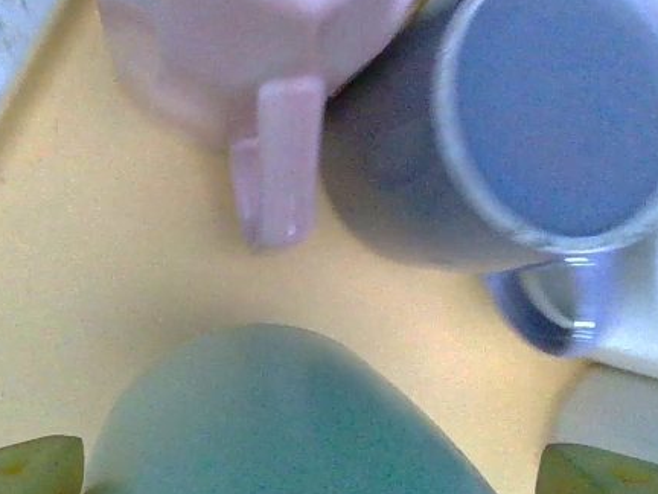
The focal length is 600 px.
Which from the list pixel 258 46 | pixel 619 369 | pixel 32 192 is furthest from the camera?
pixel 619 369

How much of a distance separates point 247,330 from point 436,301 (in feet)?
0.258

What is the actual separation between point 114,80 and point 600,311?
171 mm

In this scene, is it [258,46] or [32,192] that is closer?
[258,46]

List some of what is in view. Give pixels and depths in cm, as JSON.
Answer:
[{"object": "tray", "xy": [51, 285], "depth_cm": 19.3}]

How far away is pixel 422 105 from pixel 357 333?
10.3 centimetres

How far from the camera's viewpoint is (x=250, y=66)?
0.123 metres

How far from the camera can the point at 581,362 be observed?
0.245 m

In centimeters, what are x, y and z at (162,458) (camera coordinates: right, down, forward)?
(-2.4, 3.0, 8.4)

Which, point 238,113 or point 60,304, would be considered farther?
point 60,304

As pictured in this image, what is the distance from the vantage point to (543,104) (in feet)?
0.473

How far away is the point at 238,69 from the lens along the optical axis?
4.90 inches

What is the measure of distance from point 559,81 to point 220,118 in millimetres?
86

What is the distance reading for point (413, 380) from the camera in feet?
0.744

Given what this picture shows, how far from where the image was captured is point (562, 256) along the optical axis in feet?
0.488

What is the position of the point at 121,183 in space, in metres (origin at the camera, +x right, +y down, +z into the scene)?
(-0.071, -0.021, 0.199)

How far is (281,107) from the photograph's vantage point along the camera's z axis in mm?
132

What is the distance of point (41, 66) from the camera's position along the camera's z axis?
7.47 inches
